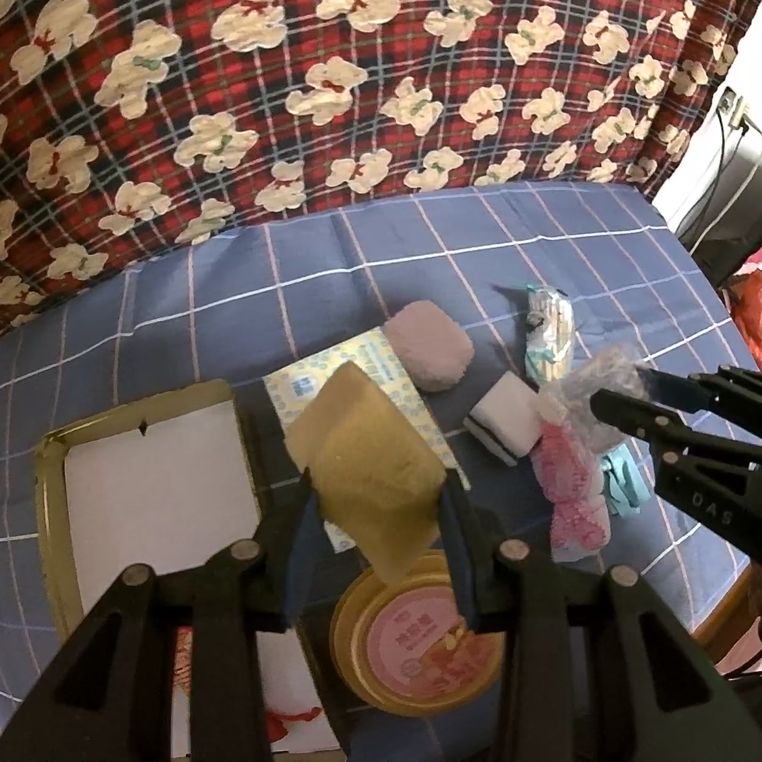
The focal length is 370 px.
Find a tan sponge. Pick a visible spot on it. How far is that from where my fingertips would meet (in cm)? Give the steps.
Where the fingertips would meet: pixel (379, 481), depth ~ 13.1 cm
Tan sponge: pixel (376, 473), depth ~ 10.9 cm
Ahead = object depth - fingertip depth = 10.9 - 13.1 = -2.2 cm
Right of the fingertips ~ -0.1 cm
Down from the fingertips ~ -0.8 cm
Total distance = sqrt(ahead**2 + right**2 + down**2) = sqrt((-2.2)**2 + (-0.1)**2 + (-0.8)**2) = 2.3 cm
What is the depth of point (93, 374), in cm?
29.4
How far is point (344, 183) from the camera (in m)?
0.383
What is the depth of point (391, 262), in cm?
36.7
